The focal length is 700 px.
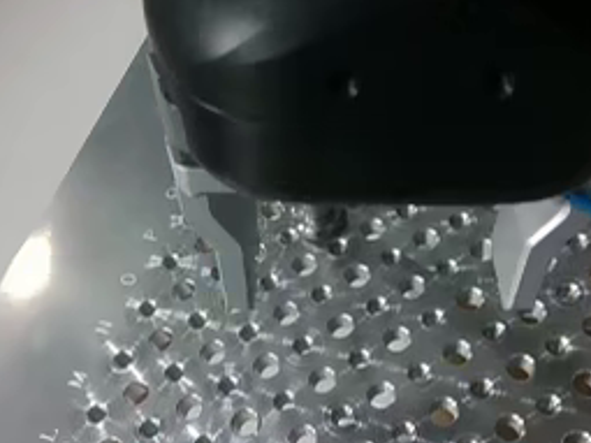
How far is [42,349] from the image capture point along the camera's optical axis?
25.5cm

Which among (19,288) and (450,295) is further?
(19,288)

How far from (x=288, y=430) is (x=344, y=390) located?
22mm

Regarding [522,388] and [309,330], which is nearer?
[522,388]

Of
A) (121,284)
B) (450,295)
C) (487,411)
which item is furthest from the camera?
(121,284)

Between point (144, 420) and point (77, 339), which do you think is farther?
point (77, 339)

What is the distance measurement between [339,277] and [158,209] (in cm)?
8.0

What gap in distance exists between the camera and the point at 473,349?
0.735 ft

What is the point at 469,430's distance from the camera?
0.210 meters

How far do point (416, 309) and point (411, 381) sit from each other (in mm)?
26

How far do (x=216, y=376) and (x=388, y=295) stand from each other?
64 millimetres

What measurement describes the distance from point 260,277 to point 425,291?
59mm

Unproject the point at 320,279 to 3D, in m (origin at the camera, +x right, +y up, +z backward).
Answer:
(0.009, -0.021, -0.249)

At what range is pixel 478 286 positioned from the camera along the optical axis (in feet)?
0.774

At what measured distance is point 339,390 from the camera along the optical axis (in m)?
0.225

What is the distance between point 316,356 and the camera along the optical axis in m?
0.233

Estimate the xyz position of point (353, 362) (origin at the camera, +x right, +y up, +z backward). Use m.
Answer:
(0.019, -0.047, -0.232)

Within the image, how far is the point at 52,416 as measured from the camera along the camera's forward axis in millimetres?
239

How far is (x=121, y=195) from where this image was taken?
28.7cm

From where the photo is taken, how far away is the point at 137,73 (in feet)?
1.067

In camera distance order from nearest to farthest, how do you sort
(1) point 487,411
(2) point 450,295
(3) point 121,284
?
(1) point 487,411, (2) point 450,295, (3) point 121,284

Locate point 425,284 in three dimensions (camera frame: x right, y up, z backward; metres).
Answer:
(0.045, -0.022, -0.240)

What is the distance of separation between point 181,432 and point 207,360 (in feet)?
0.083
